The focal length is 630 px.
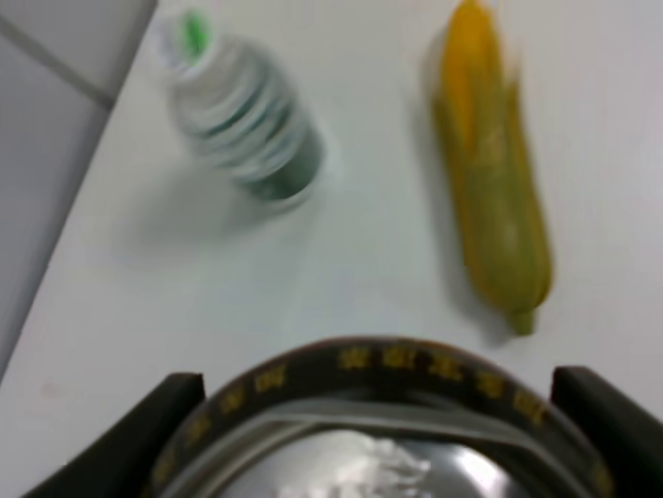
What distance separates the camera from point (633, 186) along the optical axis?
1.204 feet

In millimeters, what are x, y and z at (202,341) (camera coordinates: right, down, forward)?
(-83, 63, 411)

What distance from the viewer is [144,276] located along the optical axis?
0.430 metres

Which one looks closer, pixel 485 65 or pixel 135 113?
pixel 485 65

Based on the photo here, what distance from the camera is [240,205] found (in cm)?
42.7

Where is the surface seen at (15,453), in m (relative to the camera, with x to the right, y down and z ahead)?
(-0.206, 0.136, 0.416)

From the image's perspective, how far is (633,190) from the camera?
367 millimetres

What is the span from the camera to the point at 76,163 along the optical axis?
49.5 cm

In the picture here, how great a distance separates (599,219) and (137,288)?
297 mm

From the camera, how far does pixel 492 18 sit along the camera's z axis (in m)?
0.384

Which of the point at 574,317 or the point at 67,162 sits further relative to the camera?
the point at 67,162

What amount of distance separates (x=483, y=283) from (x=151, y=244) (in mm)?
227

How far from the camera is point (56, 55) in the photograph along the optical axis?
1.496ft

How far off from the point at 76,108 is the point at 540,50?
13.26 inches

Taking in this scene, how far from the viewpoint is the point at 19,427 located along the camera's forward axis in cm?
41.8

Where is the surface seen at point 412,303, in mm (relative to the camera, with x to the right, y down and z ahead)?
(51, 35, 387)

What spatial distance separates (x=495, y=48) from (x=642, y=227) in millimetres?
135

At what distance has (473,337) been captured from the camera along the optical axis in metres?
0.374

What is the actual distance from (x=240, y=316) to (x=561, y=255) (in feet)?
0.661

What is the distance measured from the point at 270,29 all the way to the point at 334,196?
0.134 m
